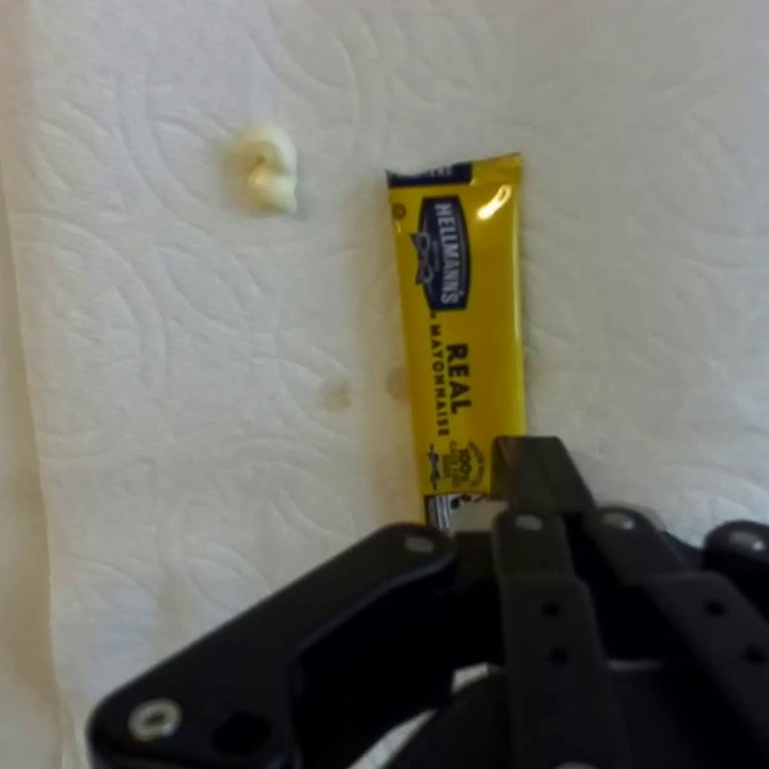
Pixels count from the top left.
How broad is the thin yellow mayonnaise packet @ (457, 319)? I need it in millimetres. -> 27 mm
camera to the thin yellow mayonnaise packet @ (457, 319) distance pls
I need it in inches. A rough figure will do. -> 7 in
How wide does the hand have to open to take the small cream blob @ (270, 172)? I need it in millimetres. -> 12 mm
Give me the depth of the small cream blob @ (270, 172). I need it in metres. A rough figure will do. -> 0.17 m
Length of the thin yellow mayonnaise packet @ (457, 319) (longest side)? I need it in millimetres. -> 78 mm
